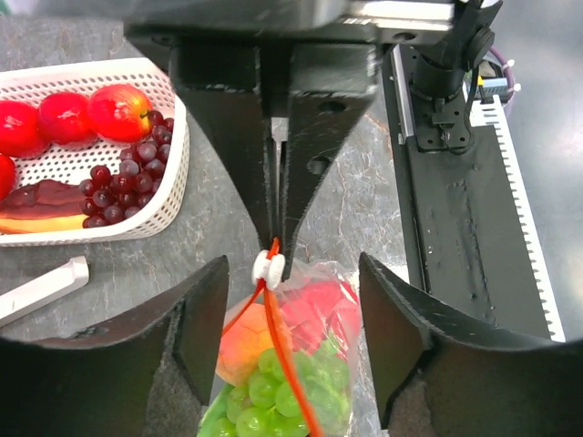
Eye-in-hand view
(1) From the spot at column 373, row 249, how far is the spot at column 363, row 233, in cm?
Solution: 2.4 cm
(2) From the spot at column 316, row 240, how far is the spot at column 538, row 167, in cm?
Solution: 28.8 cm
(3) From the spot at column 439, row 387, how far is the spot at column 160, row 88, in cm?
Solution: 50.7 cm
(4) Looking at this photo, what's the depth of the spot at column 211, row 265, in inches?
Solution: 5.3 in
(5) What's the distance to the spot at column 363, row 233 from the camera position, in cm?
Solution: 42.9 cm
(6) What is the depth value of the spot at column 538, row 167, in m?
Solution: 0.435 m
